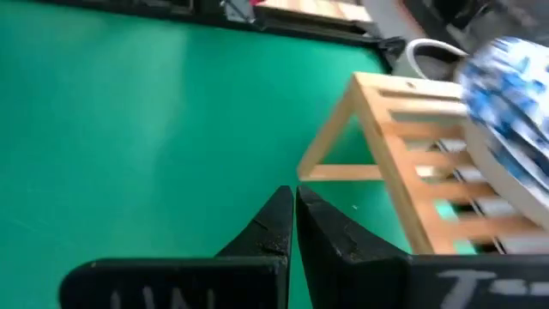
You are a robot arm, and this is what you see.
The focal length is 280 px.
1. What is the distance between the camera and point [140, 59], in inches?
16.2 inches
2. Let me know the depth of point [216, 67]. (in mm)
444 millimeters
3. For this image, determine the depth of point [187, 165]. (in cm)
33.6 centimeters
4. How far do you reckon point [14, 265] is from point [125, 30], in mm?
352 millimeters
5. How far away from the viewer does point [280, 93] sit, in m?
0.448 meters
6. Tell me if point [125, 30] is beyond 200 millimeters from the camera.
yes
